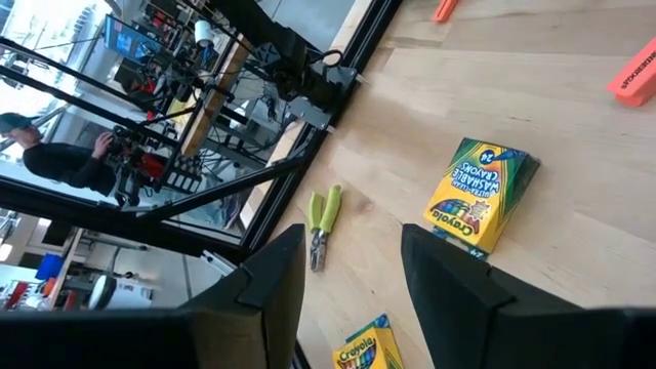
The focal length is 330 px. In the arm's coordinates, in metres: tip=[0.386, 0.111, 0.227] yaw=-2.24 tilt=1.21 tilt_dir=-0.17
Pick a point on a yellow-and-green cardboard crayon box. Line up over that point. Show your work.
Yellow-and-green cardboard crayon box: pixel (484, 183)
Where the gripper would land: (612, 331)
Gap right in the image ≈ -0.042 m
Gap up in the image ≈ 0.135 m
Image right, in the arm's axes = (cos(yaw), sin(yaw)) = (cos(-2.24), sin(-2.24)) = (-0.620, -0.784)
Image up, in the arm's axes = (-sin(yaw), cos(yaw)) = (0.784, -0.620)
Move = gap right × image right + gap up × image up = -0.042 × (-0.620, -0.784) + 0.135 × (0.784, -0.620) = (0.132, -0.051) m
Goal = tip + move = (0.386, 0.111) + (0.132, -0.051) = (0.518, 0.060) m
Distance to move = √(0.132² + (-0.051)²) = 0.142 m
Lined up already (within 0.02 m)? 0.142 ≥ 0.02, so no
